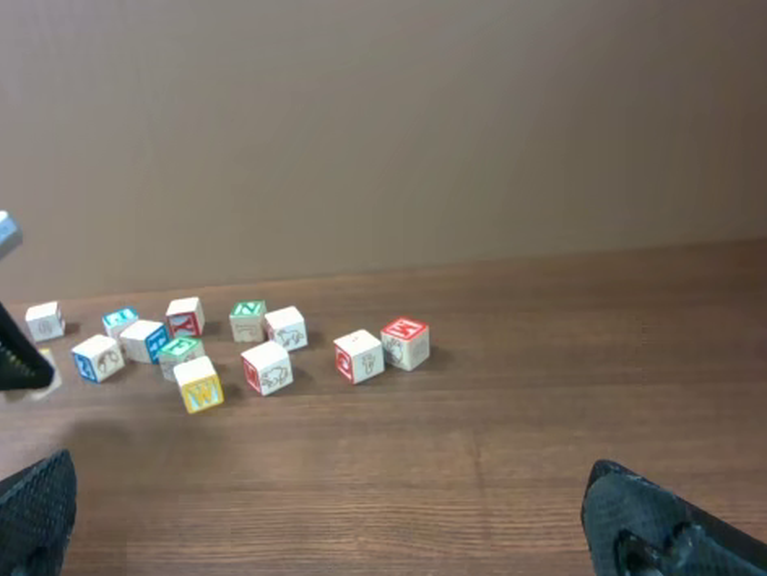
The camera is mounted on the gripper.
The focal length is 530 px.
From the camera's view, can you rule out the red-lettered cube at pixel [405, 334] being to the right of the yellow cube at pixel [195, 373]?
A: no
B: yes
A
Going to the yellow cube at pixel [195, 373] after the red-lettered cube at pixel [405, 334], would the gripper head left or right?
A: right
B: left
B
